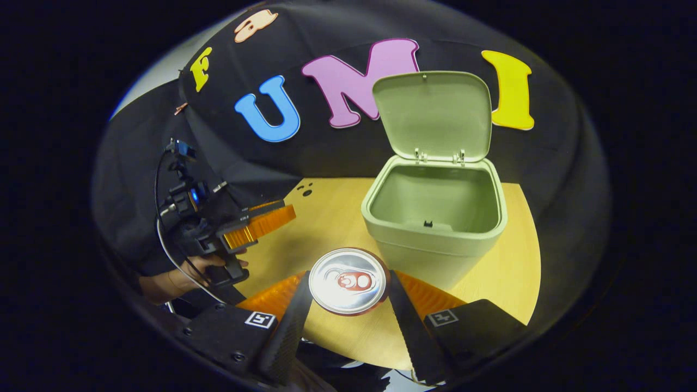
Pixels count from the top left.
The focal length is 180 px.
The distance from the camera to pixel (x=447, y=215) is 40.8 centimetres.
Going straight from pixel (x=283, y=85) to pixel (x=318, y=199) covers 56.2 centimetres.
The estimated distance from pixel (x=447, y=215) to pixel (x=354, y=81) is 50.0 centimetres.
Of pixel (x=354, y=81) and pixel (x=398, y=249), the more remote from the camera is pixel (x=354, y=81).
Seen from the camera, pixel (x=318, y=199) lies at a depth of 78.3 centimetres.
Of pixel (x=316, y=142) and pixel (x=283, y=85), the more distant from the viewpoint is pixel (x=316, y=142).
